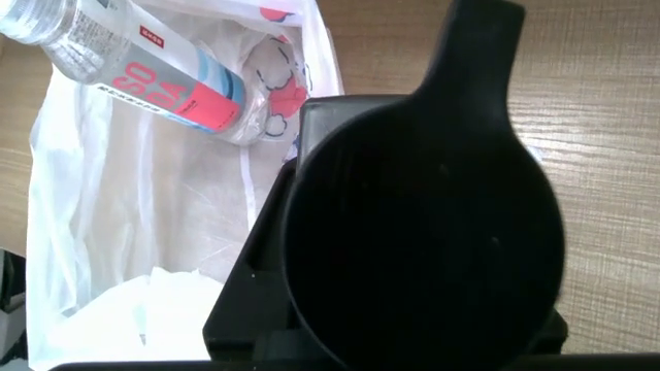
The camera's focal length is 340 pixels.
Roughly how much farther back than the spot at pixel 599,288 is the spot at pixel 139,231? 10.0 centimeters behind.
Roughly how much farther back than the spot at pixel 113,319 is the spot at pixel 17,232? 22.3 centimeters behind.
Roughly how much farther back than the spot at pixel 211,95 is the spot at pixel 368,81? 4.2 centimeters behind.
Say the depth of the spot at pixel 122,279. Maybe 30.3 centimeters.
